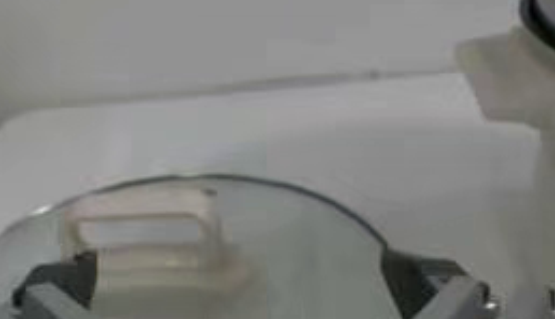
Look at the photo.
Let me know whether the spot at column 93, row 149 is farther from the camera than 1000 millimetres. Write 1 for yes and 0 for no.
0

The spot at column 364, row 147 — depth?
556 millimetres

Find the distance between the spot at column 143, row 207 and the camera.
363 millimetres

Give the depth of the spot at column 149, row 300 relative to the camera.
396 millimetres

Is the gap between the camera and the spot at column 186, row 197 smaller than 740 millimetres? Write 1 for yes and 0 for no.
1

What distance is the spot at column 467, row 9 from the camera at?
652 millimetres

Tell me the distance between the camera and the spot at column 328, row 128.
587 millimetres

